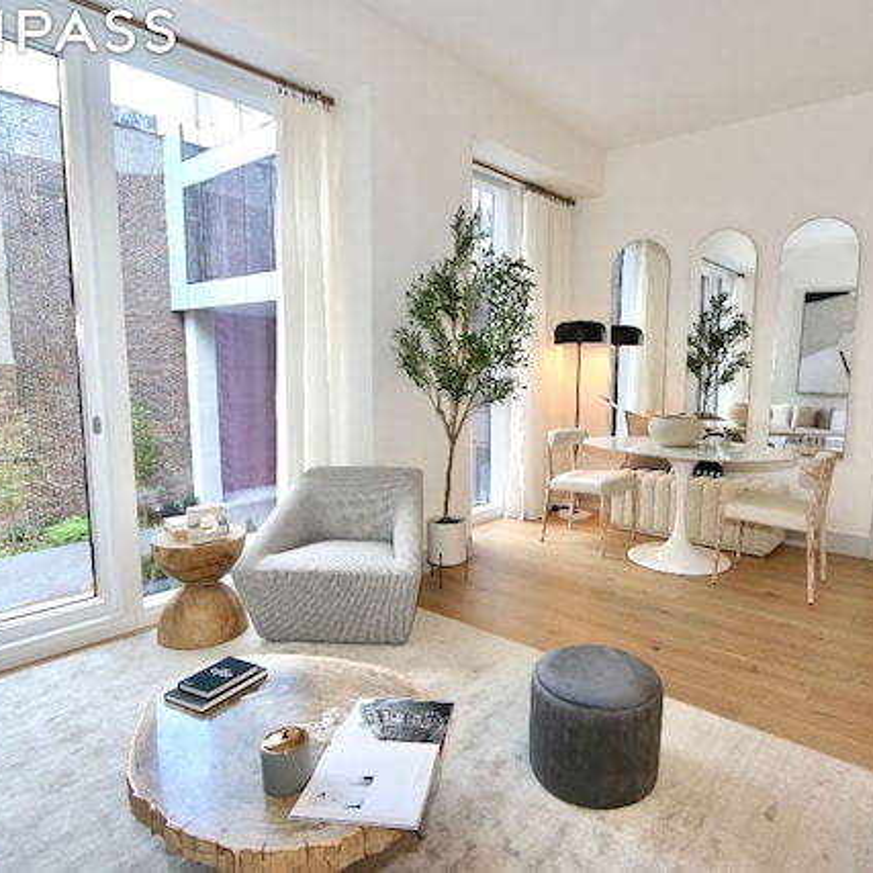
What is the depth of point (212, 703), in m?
1.635
